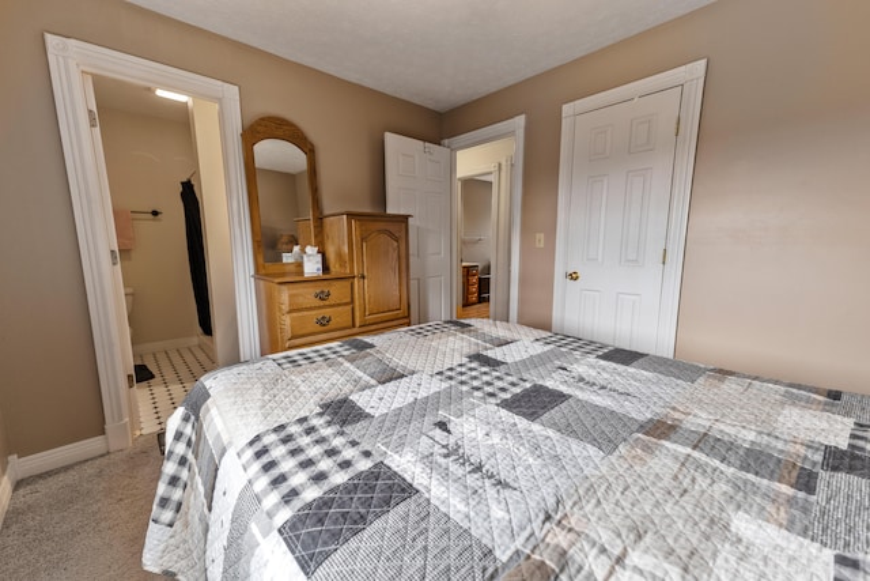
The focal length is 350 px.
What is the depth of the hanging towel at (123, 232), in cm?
328.5
